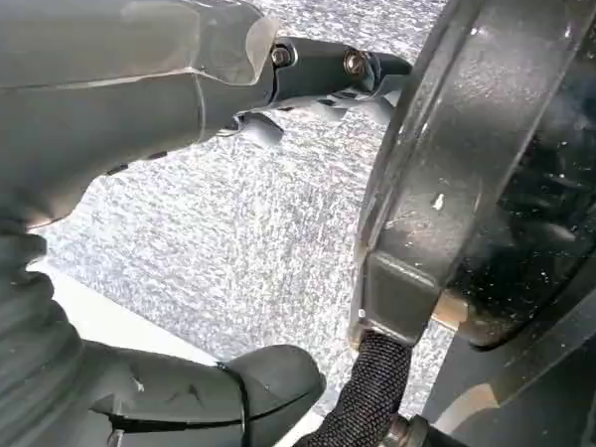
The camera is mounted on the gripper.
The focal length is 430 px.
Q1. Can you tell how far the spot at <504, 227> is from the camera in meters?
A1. Approximately 0.089 m

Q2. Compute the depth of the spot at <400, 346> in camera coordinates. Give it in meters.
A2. Approximately 0.101 m

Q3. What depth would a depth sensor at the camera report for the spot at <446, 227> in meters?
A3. Approximately 0.091 m

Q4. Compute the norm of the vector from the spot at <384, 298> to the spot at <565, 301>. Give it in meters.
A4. Approximately 0.039 m

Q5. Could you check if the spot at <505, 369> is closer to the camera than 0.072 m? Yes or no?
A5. No

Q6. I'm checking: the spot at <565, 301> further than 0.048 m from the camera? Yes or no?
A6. Yes

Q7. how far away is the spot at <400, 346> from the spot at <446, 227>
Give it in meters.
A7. Approximately 0.031 m

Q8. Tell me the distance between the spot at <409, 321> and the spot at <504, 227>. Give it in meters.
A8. Approximately 0.031 m

